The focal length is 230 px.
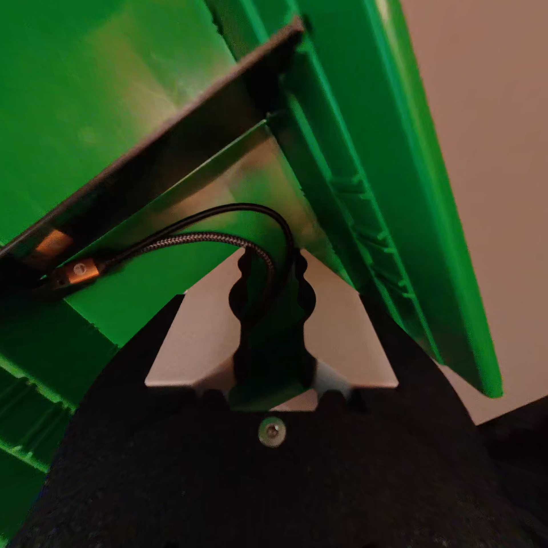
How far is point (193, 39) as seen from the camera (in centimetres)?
11.8

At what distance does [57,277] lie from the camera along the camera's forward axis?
0.451 feet

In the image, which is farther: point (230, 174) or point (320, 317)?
point (230, 174)

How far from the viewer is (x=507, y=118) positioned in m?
0.142

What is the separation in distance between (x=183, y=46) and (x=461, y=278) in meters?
0.163

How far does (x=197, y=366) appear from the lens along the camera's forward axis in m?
0.068

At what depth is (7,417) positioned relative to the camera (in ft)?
0.379

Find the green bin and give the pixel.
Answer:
[370,183]

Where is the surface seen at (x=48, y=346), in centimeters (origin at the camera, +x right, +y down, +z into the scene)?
(-14.0, 4.5, 14.3)

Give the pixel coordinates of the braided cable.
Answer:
(207, 237)

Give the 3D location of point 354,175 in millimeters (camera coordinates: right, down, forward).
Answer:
(28, -34, 79)

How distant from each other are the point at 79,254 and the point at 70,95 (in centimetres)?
8.8

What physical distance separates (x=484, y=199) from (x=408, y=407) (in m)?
0.174

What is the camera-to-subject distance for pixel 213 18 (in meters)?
0.113

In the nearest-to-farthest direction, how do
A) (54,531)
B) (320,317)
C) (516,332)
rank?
(54,531) → (320,317) → (516,332)

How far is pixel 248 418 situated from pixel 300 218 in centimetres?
12.7

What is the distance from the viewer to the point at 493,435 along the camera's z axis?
331 millimetres

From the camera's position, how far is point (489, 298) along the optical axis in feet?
0.626

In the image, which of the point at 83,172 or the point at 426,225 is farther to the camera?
the point at 83,172
